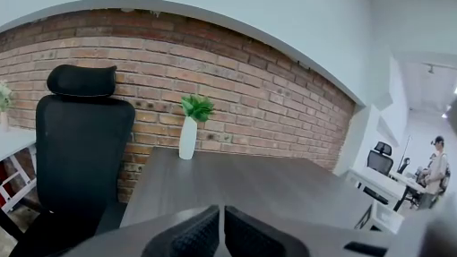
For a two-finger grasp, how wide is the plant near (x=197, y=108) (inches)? 5.0
